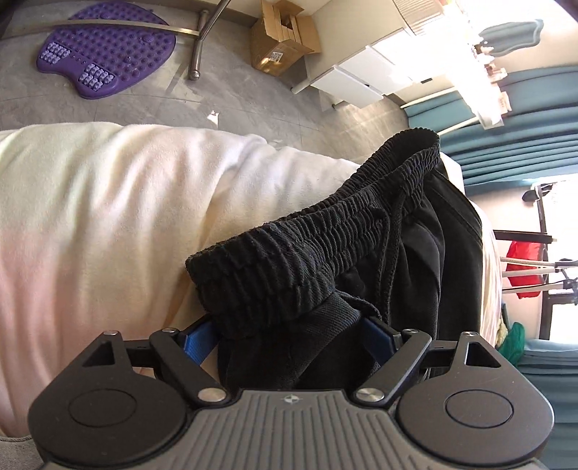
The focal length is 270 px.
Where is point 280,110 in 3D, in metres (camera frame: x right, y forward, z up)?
(-0.056, 1.073, 0.627)

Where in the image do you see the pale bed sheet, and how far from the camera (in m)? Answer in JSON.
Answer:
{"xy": [108, 217], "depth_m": 0.132}

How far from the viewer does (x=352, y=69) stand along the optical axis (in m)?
0.912

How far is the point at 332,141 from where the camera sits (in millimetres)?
1271

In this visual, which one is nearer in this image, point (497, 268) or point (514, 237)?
point (497, 268)

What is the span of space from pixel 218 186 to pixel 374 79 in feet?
3.779

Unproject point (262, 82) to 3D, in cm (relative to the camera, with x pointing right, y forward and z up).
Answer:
(-13.5, 102.0, 75.5)

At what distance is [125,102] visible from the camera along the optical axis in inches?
26.31

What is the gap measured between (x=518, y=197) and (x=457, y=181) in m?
0.700

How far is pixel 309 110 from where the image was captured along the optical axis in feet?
3.888

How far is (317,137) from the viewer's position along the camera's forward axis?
1205 millimetres

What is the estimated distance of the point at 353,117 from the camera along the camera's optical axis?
1.407 m

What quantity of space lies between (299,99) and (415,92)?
113.2 centimetres

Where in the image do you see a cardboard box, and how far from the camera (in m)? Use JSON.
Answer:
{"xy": [282, 40], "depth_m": 0.828}

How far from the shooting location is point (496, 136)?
1361 millimetres

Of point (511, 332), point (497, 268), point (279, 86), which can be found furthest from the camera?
point (511, 332)

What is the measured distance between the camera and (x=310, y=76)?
1002 mm

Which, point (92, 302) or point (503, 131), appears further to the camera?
point (503, 131)

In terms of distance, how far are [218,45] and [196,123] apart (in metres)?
0.448

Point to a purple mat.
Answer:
[105,54]
